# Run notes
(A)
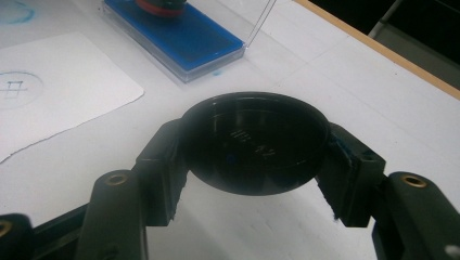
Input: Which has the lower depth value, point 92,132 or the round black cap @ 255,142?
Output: The round black cap @ 255,142
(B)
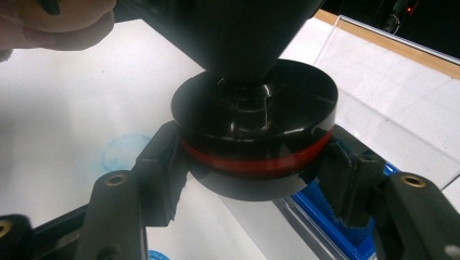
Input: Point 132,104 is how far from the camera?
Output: 25.2cm
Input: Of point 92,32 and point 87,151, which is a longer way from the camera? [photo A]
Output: Point 92,32
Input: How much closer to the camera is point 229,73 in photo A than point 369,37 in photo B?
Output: 16.5cm
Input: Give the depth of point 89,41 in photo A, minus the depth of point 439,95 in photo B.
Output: -5.4cm
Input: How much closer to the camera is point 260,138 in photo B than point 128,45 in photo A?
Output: 16.5cm
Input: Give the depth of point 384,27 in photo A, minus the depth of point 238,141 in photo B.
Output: 130.5cm
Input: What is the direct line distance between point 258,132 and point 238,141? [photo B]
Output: 0.7cm
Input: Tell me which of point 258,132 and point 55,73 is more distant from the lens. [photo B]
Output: Point 55,73
